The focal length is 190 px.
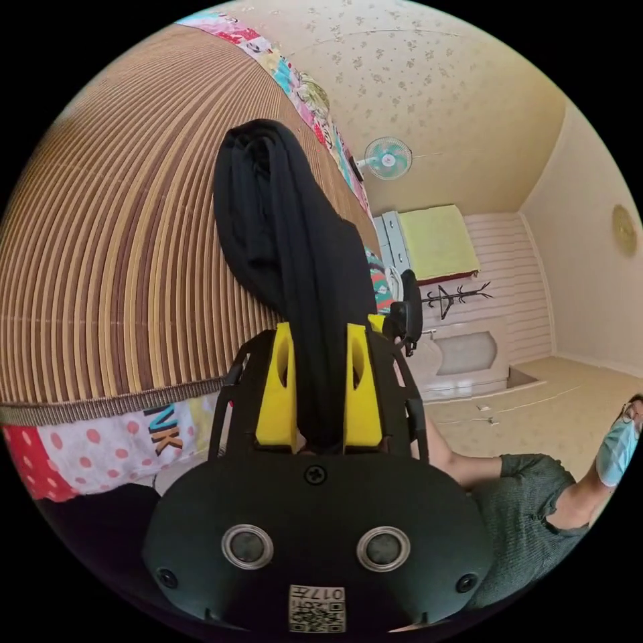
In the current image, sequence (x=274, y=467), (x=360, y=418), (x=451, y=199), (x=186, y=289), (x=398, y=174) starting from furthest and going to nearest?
(x=451, y=199) > (x=398, y=174) > (x=186, y=289) > (x=360, y=418) > (x=274, y=467)

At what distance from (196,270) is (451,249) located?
2.84 meters

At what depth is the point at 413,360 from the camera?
2678 mm

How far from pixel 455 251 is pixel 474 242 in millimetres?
668

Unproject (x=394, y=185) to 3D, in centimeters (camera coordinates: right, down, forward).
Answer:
(85.3, -167.8, 175.5)

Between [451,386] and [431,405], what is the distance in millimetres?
1190

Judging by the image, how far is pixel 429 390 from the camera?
2.62 m

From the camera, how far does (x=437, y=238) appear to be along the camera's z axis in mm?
2113

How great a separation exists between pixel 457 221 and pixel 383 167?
64.08 inches

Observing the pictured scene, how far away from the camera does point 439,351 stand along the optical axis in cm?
253.0

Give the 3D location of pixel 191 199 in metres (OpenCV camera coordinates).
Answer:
(-0.129, -0.125, 0.131)

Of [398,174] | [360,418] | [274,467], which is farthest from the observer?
[398,174]

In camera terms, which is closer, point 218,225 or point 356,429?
point 356,429

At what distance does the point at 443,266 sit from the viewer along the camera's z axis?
2.13m

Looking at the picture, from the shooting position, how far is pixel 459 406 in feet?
4.85

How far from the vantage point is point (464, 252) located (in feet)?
6.54

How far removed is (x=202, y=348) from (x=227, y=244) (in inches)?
4.08

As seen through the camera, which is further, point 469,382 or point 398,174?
point 469,382

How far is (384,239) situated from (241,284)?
2.53 m

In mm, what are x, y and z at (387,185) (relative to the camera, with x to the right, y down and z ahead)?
(757, -1658, 1754)

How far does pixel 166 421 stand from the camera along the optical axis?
0.10 m

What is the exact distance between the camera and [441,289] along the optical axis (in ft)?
7.69

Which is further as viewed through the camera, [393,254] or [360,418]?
[393,254]
